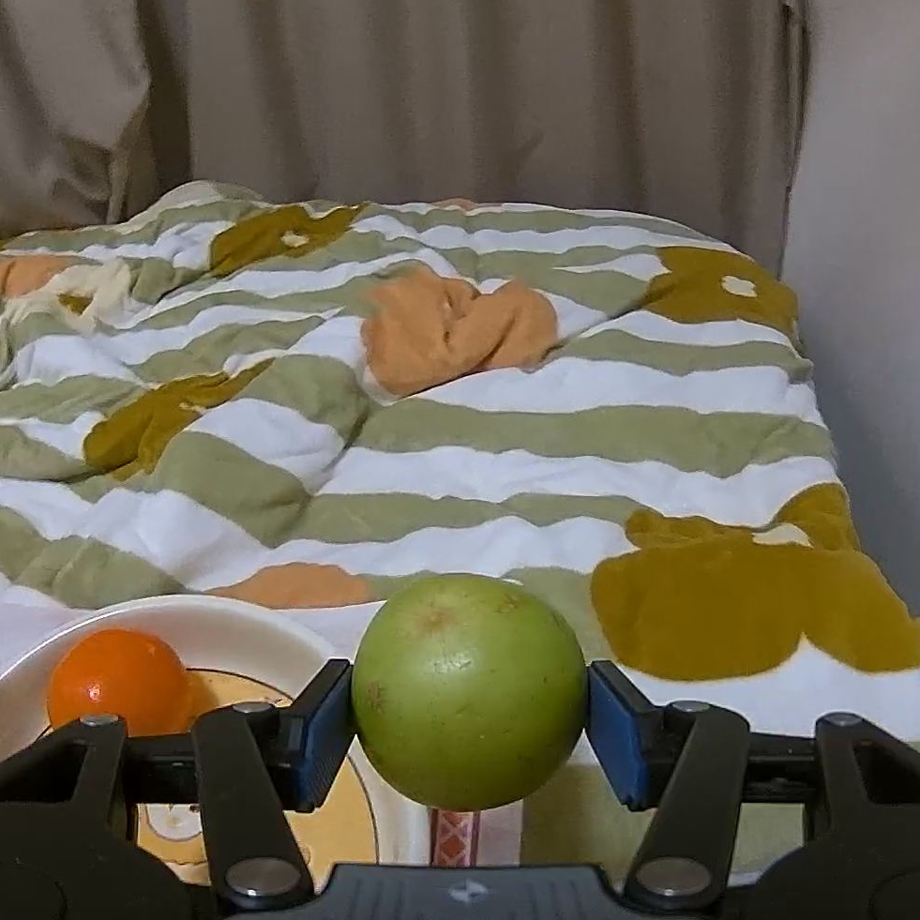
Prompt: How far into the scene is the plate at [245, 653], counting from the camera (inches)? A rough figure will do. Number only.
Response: 10

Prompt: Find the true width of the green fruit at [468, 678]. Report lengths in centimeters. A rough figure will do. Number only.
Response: 4

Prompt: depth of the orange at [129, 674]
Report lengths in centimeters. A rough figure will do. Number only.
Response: 23

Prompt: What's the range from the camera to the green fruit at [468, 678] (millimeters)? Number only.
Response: 115

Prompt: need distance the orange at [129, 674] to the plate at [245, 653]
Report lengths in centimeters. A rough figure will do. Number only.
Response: 5

